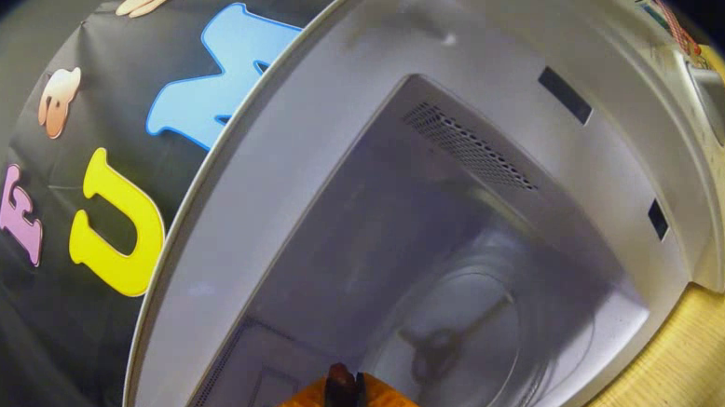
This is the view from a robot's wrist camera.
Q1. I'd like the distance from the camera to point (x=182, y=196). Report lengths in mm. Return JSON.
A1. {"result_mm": 479}

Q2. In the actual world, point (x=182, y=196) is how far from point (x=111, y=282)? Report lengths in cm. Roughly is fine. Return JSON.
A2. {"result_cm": 31}

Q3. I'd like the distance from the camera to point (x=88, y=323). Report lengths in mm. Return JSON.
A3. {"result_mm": 480}

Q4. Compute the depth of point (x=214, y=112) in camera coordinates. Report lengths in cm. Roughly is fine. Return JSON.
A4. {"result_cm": 47}

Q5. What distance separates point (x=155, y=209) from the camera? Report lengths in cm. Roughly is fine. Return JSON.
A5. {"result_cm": 48}

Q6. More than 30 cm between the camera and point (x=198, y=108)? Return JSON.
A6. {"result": true}

